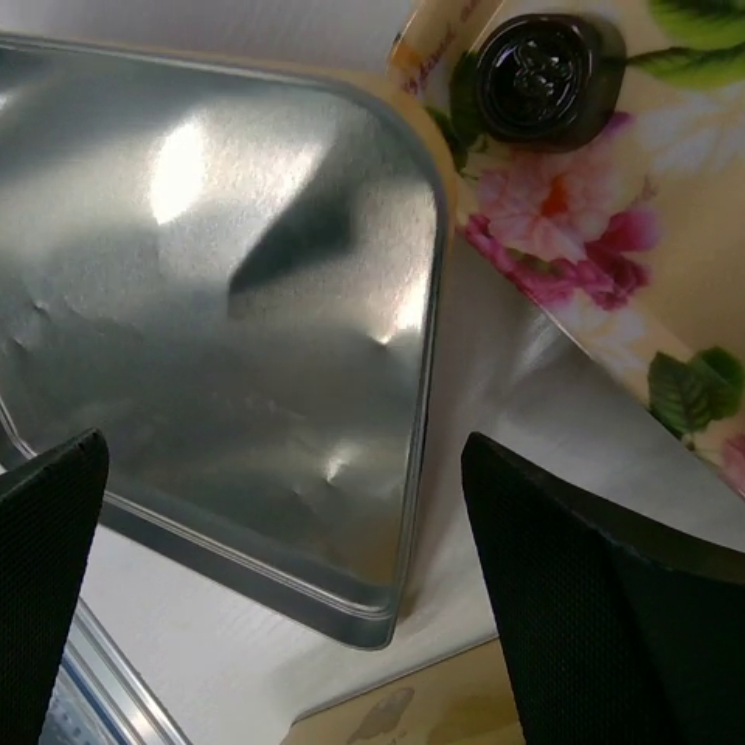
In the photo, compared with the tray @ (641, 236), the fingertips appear lower.
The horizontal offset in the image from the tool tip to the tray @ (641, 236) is 7.6 centimeters to the right.
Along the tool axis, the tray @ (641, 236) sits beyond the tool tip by 2.1 centimeters.
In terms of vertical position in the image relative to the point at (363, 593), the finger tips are further up.
